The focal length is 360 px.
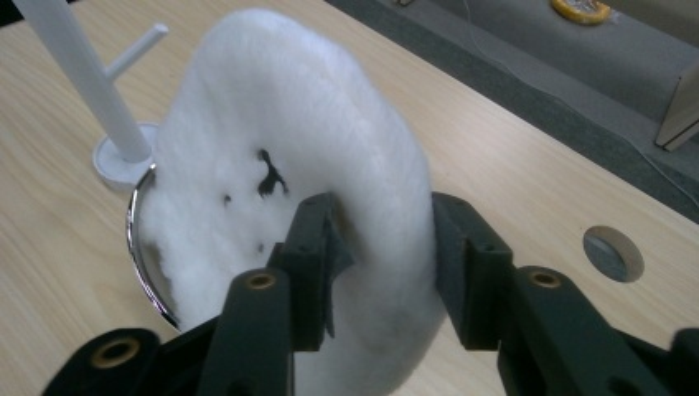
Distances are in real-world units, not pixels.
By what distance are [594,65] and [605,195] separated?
1641 millimetres

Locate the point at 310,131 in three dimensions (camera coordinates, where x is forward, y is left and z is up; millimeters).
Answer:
(108, 11, 20)

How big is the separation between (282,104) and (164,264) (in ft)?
0.324

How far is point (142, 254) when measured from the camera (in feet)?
0.542

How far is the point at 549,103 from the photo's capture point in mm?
1416

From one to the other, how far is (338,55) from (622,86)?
1.895 m

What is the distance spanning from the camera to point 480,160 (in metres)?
0.324

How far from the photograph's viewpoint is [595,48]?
1653mm

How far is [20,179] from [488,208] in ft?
1.183

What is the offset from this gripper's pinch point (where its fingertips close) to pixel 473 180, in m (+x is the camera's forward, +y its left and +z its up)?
(0.199, -0.100, 0.021)

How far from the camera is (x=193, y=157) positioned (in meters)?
0.151

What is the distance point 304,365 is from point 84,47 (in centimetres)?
20.9

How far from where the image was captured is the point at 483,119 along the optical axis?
353 mm

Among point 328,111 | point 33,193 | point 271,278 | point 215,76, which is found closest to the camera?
point 271,278

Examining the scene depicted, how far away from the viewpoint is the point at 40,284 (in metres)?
0.226

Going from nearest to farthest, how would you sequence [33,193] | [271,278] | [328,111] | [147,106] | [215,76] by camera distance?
[271,278] < [328,111] < [215,76] < [33,193] < [147,106]

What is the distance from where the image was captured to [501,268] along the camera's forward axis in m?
0.071

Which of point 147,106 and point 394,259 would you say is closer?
point 394,259

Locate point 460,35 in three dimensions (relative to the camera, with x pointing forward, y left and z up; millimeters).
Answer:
(1585, -497, 721)

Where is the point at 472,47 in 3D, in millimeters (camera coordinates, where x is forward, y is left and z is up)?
(1552, -537, 655)

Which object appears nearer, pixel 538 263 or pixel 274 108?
pixel 274 108

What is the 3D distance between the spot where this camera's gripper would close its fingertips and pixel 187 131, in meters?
0.093

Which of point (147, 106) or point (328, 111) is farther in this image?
point (147, 106)

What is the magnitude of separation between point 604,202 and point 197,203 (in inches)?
13.17

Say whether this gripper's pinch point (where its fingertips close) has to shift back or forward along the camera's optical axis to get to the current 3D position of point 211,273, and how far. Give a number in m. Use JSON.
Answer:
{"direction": "forward", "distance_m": 0.035}

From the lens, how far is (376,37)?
0.405 m

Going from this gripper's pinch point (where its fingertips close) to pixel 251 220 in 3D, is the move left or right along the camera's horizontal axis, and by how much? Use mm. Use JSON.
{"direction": "left", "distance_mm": 46}
